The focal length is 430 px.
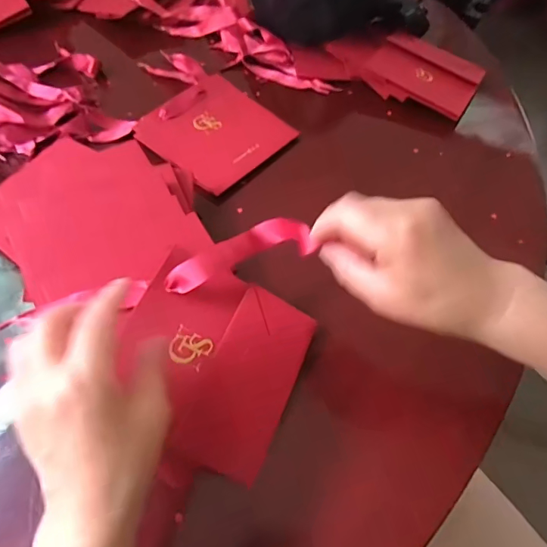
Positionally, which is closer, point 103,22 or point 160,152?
point 160,152

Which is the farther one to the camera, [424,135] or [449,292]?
[424,135]

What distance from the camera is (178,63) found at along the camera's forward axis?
605mm

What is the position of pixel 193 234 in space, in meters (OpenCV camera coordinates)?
(-0.071, -0.034, 0.383)

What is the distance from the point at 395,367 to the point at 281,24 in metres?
0.500

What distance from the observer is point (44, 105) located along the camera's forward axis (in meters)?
0.528

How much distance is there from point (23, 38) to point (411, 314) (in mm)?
679

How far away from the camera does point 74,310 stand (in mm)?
251

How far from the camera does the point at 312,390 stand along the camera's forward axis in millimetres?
386

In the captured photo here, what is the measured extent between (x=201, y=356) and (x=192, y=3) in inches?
23.11

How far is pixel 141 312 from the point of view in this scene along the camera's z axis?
32.8 cm

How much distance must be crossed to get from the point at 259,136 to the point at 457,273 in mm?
335

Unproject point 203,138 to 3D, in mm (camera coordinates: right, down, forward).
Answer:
(-81, -157, 503)

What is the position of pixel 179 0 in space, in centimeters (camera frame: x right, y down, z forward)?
(-14.6, -42.5, 67.0)

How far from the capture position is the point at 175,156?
48.5 centimetres

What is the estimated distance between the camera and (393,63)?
0.569 m

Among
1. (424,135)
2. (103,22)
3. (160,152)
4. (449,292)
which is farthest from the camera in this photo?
(103,22)

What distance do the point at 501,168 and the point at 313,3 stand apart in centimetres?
32.3

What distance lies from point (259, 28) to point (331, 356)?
0.493 m

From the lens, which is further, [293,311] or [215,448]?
[293,311]

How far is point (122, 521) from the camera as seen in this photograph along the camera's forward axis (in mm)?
222

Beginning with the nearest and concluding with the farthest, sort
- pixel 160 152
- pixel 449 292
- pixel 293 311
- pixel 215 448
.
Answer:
pixel 449 292
pixel 215 448
pixel 293 311
pixel 160 152

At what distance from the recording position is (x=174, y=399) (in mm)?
304
